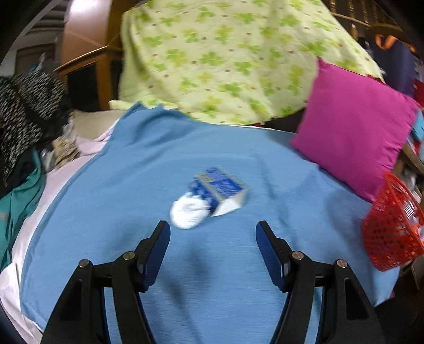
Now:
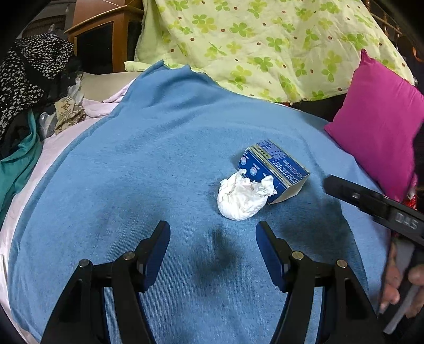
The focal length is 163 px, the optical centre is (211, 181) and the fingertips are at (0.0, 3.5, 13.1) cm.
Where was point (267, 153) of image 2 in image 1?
[211, 177]
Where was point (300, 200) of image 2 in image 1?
[242, 210]
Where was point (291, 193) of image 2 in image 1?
[230, 206]
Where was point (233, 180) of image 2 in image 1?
[182, 200]
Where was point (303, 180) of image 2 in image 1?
[237, 195]
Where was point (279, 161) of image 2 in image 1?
[220, 183]
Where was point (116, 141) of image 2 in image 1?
[105, 176]
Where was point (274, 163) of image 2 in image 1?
[215, 184]
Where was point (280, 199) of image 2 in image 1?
[220, 211]
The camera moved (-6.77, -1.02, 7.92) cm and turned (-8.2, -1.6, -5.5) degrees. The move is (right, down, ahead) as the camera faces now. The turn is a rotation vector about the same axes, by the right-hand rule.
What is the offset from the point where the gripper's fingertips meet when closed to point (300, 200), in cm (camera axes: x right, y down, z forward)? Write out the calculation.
Same point in image 1: (242, 210)
Lens distortion: too large to triangulate
Estimated depth ~ 21.5 cm
Right of the camera ~ 13.2 cm
Down from the camera ~ 2.7 cm
From the fingertips = (right, down, depth) - fingertips = (13.2, 2.7, 21.5) - (0.0, 3.5, 13.1) = (13.2, -0.8, 8.4) cm
Between the fingers? no
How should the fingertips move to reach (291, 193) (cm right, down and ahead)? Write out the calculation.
Same point in image 1: (230, 206)
Lens distortion: too large to triangulate
Estimated depth ~ 19.9 cm
Right of the camera ~ 10.6 cm
Down from the camera ~ 1.5 cm
From the fingertips = (right, down, depth) - fingertips = (10.6, 1.5, 19.9) - (0.0, 3.5, 13.1) = (10.6, -2.0, 6.8) cm
Between the fingers? no
